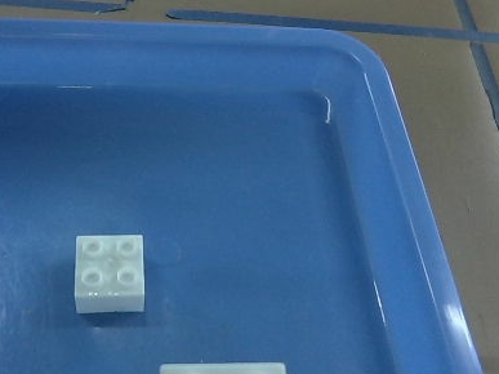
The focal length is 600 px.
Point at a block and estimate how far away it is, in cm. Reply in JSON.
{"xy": [108, 281], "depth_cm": 27.5}
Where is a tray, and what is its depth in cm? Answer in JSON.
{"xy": [249, 147], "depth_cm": 34.7}
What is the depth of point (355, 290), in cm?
30.5
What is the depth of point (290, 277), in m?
0.305
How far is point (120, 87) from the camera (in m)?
0.360
